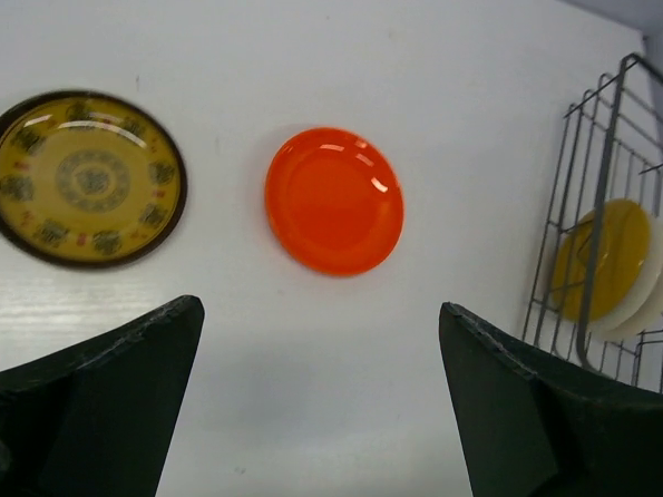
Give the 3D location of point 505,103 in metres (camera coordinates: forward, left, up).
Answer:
(0.587, -0.234, 0.195)

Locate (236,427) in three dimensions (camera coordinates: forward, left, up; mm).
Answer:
(376, 82, -156)

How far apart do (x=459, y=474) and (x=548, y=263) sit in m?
0.286

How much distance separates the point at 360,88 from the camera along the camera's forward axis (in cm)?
49.5

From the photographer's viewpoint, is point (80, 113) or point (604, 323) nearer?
point (80, 113)

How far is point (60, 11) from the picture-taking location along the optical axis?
0.381 metres

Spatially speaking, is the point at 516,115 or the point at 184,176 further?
the point at 516,115

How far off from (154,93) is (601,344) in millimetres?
615

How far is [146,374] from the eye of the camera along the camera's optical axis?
11.0cm

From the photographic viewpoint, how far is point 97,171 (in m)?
0.364

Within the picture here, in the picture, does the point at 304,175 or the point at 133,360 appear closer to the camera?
the point at 133,360

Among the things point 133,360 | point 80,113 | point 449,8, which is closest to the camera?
point 133,360

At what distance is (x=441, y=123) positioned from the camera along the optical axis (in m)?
0.535

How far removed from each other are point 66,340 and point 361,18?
0.452m

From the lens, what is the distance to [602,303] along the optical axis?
452 millimetres

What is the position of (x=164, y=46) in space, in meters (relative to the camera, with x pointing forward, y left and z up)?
(0.412, 0.156, 0.189)

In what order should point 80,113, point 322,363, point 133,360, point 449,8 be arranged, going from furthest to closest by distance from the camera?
point 449,8 → point 322,363 → point 80,113 → point 133,360

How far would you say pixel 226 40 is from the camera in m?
0.439

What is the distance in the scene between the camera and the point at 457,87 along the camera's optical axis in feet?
1.827

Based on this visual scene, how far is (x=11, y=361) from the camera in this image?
1.052 ft

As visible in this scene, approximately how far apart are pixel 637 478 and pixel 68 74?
0.449 meters

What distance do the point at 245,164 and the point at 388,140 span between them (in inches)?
6.66
